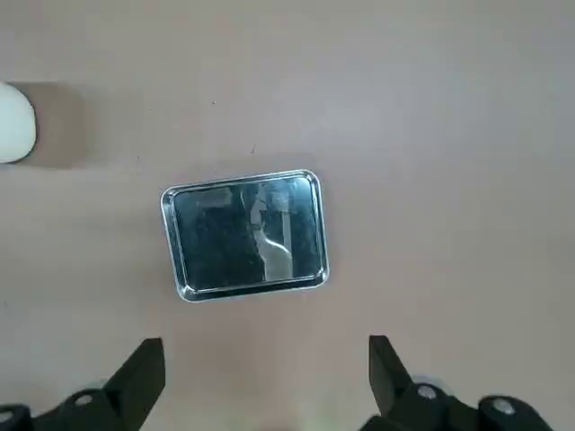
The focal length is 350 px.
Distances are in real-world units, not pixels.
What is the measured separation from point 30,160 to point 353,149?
21.48 inches

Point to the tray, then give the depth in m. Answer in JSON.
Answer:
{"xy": [243, 233], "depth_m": 0.598}

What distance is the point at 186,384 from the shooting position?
64.6 cm

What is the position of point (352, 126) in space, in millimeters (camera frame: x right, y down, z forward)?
(106, -151, 579)

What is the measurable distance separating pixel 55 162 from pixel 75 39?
0.660ft

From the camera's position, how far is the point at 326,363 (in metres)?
0.642

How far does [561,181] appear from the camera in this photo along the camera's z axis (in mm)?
594

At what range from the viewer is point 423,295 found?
2.045ft

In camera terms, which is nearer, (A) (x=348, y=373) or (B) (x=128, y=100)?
(B) (x=128, y=100)

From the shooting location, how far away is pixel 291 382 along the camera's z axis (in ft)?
2.124

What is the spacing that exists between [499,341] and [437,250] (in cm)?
21.5

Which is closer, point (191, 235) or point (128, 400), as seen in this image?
point (128, 400)

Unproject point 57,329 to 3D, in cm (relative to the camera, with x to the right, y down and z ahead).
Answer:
(-42.1, 20.4, 62.7)

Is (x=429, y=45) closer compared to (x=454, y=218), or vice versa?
(x=429, y=45)

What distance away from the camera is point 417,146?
0.584 m

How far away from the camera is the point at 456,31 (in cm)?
55.6

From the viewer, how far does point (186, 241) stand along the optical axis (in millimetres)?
596

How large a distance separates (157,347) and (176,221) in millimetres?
457
